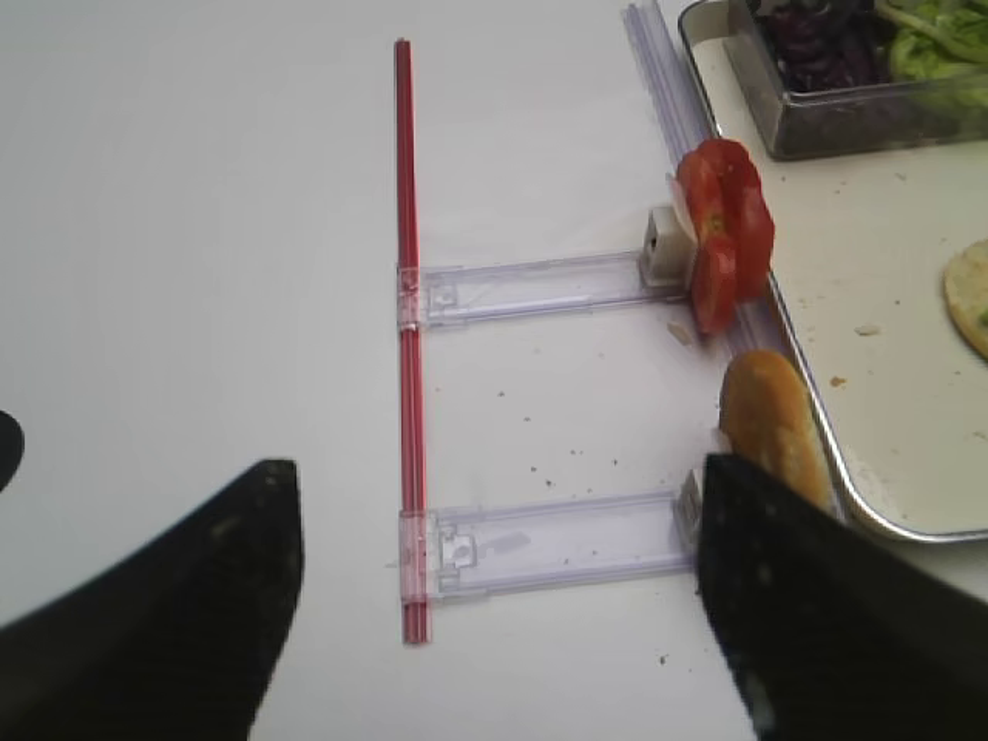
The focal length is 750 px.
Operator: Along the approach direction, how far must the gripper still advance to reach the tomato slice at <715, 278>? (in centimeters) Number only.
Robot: 22.2
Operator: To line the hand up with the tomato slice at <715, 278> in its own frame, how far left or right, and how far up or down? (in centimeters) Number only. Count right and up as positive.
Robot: (10.0, -3.1)
